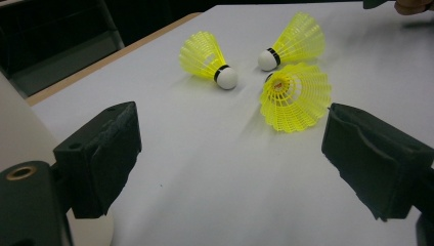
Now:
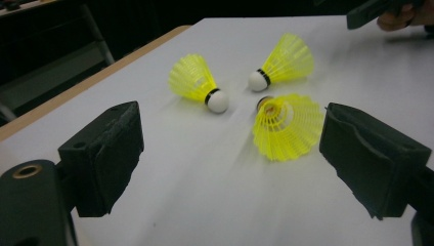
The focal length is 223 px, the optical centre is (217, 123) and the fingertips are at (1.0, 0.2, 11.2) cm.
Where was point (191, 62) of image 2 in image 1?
[202, 39]
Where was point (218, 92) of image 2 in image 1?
[227, 69]
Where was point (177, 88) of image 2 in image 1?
[188, 65]
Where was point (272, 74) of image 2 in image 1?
[282, 53]
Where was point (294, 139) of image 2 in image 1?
[301, 113]
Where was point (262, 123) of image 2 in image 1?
[270, 97]
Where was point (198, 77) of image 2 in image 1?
[208, 53]
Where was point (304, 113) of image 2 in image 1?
[312, 86]
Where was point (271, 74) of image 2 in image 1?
[281, 53]
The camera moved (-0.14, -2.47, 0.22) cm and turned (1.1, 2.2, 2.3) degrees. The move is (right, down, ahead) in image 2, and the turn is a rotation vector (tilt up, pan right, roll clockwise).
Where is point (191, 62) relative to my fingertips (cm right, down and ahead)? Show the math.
Match in image 1: (202, 39)
Lens distortion: small
Without the rotation = (202, 39) rotated by (-1.1, -2.2, -2.3) degrees = (190, 44)
Parallax in y = 44 - 62 = -18 px
Pixels from centre = 44 - 123 = -79 px
Depth = (focal length * move down - pixels from centre * move ahead) / parallax = (223 * (-2.47) - (-79) * 0.22) / (-18) = (-550.81 - (-17.38)) / (-18) = -533.43 / (-18) = 29.6 cm
Right of the camera = (x - centre x) * depth / focal length = (191 - 217) * 29.6 / 223 = -3.5 cm
Down from the camera = (y - centre y) * depth / focal length = (62 - 123) * 29.6 / 223 = -8.1 cm
Offset = (right, down, depth) - fingertips = (-3.5, -8.1, 29.6) - (1.0, 0.2, 11.2) = (-4.5, -8.3, 18.4) cm
Would closing now pinch that exact spot? no
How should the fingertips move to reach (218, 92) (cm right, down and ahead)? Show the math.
Match in image 1: (227, 69)
Lens distortion: small
Without the rotation = (227, 69) rotated by (-1.1, -2.2, -2.3) degrees = (216, 73)
Parallax in y = 73 - 92 = -19 px
Pixels from centre = 73 - 123 = -50 px
Depth = (focal length * move down - pixels from centre * move ahead) / parallax = (223 * (-2.47) - (-50) * 0.22) / (-19) = (-550.81 - (-11)) / (-19) = -539.81 / (-19) = 28.4 cm
Right of the camera = (x - centre x) * depth / focal length = (218 - 217) * 28.4 / 223 = 0.1 cm
Down from the camera = (y - centre y) * depth / focal length = (92 - 123) * 28.4 / 223 = -3.9 cm
Offset = (right, down, depth) - fingertips = (0.1, -3.9, 28.4) - (1.0, 0.2, 11.2) = (-0.9, -4.1, 17.2) cm
Would closing now pinch that exact spot? no
